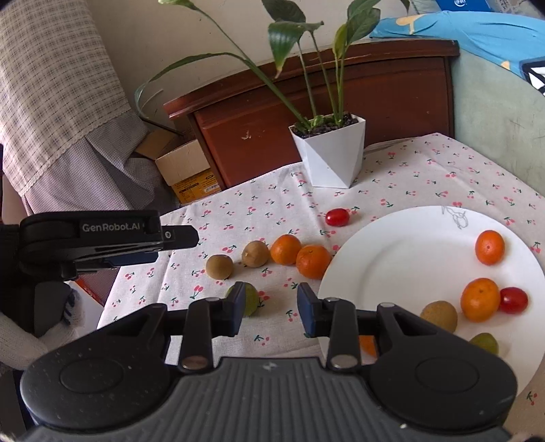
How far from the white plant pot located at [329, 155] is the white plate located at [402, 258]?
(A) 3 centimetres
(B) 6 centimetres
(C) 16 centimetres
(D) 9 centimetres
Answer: C
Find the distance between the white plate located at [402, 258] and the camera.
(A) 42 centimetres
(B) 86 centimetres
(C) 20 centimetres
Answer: C
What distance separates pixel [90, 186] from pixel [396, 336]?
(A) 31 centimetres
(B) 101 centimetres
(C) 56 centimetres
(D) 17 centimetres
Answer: C
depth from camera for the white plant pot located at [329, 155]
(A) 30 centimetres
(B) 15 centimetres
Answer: A
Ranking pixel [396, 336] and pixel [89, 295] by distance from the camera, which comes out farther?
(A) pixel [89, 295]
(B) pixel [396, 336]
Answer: A
